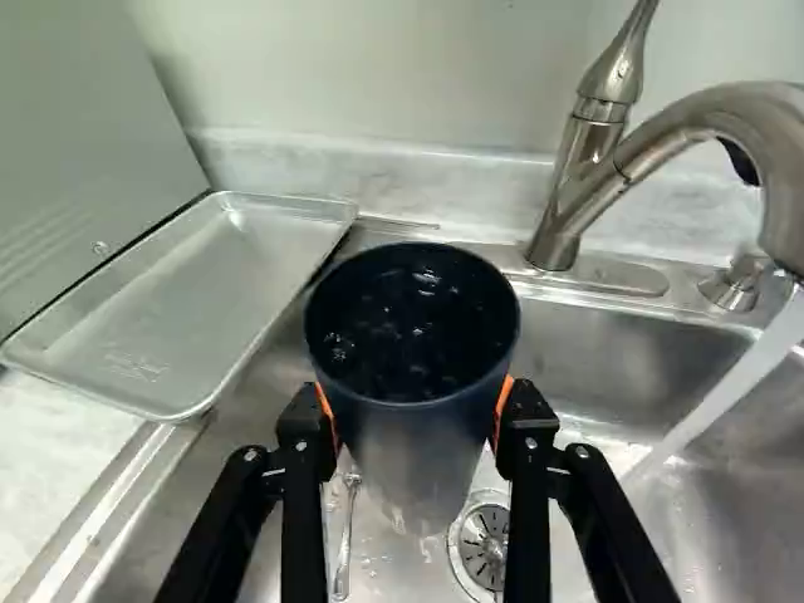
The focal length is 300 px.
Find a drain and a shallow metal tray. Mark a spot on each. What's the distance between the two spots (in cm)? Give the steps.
Drain: at (485, 547), depth ≈ 34.9 cm
Shallow metal tray: at (175, 315), depth ≈ 28.8 cm
Gap across the image ≈ 41.7 cm
Depth gap = 34.9 - 28.8 = 6.1 cm
Straight-line distance = sqrt(gap across the image^2 + depth gap^2) = sqrt(41.7^2 + 6.1^2) = 42.1 cm
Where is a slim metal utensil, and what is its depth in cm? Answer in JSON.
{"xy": [347, 534], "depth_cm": 34.4}
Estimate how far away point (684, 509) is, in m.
0.330
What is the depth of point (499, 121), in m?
0.353
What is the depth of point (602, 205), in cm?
24.2
